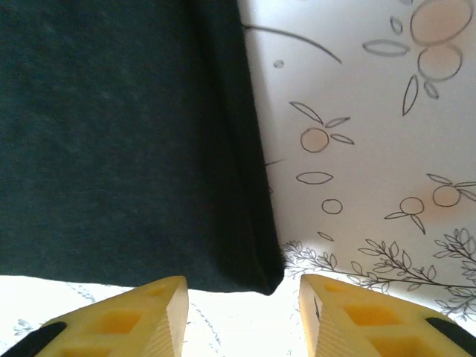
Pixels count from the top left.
how far is the black garment at column 132, row 174 off the gripper centerline, left or right (millimetres)?
43 mm left.
Determine the axial distance between the fingertips and the black garment at column 132, row 174. Measure in millimetres.
Approximately 34 mm.
Up or down, going by the wrist camera, to point the end effector at the black garment at column 132, row 174?
Up.
